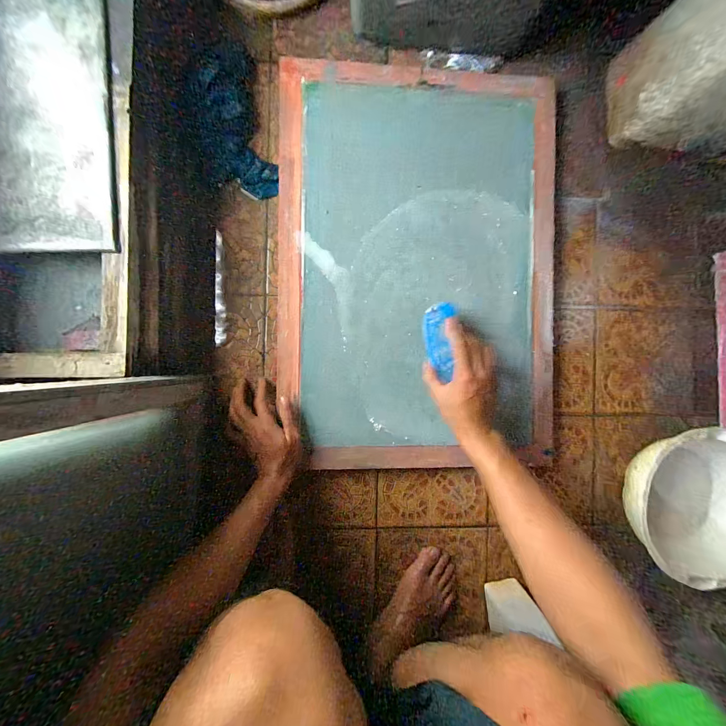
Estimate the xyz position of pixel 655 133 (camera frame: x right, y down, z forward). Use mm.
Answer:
(498, -391, 551)

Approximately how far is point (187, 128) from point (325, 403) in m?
0.455

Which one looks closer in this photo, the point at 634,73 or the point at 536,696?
the point at 536,696

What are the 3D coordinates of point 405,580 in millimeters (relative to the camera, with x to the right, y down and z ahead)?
(71, 365, 543)

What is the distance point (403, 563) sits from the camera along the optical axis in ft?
1.802

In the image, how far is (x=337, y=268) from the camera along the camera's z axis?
530 mm

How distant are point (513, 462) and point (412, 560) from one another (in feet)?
0.924

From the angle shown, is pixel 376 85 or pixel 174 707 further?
pixel 376 85

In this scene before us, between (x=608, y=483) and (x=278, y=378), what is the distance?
606mm

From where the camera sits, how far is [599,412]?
0.581 m

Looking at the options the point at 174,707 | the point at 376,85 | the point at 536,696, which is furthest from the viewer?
the point at 376,85

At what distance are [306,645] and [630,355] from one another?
0.679m

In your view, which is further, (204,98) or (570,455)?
(570,455)

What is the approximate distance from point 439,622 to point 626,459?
434mm

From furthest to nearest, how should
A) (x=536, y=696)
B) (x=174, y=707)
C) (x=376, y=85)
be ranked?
(x=376, y=85) > (x=536, y=696) > (x=174, y=707)

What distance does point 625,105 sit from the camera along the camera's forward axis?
57.9 centimetres

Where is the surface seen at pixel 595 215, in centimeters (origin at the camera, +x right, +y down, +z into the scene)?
(42.7, -27.1, 59.6)

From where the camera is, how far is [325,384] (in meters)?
0.522

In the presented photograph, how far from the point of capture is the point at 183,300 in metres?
0.498

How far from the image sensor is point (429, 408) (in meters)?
0.531

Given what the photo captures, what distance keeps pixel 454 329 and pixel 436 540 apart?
0.366 meters

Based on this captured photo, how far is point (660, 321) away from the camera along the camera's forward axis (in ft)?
1.945

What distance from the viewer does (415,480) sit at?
0.559m
